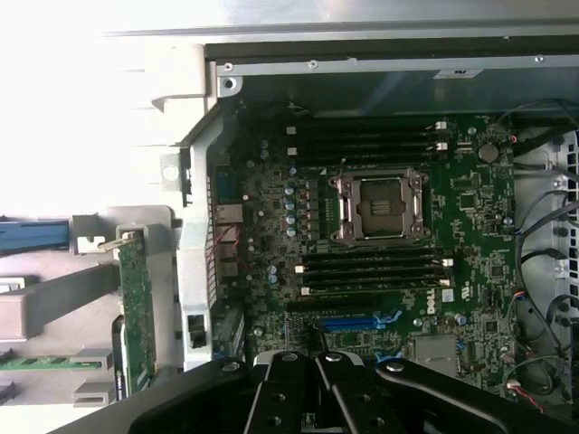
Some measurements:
**Question:** In terms of distance to the camera, which is greater: the spot at (206, 92) or the spot at (512, 91)?
**Answer:** The spot at (512, 91), it's more distant.

**Question:** distance camera the spot at (182, 139)
[centimetres]
**Answer:** The camera is 21.1 centimeters from the spot at (182, 139).

**Question:** Which has the lower depth value, the spot at (305, 80) or the spot at (287, 34)?
**Answer:** The spot at (305, 80) is closer to the camera.

**Question:** Is the gap between the camera and the spot at (242, 313) smaller than 83 centimeters? (Y/N)
**Answer:** Y

**Question:** Depth estimate for the spot at (437, 27), please. [centimetres]
**Answer:** Somewhere near 37.4 centimeters.

**Question:** Tell me how far it is between the spot at (242, 313) and the spot at (437, 27). [centimetres]
**Answer:** About 36.0 centimeters.

**Question:** How far is the spot at (287, 34) located from the spot at (512, 91) in centimetres?
**Answer:** It comes to 22.2 centimeters.

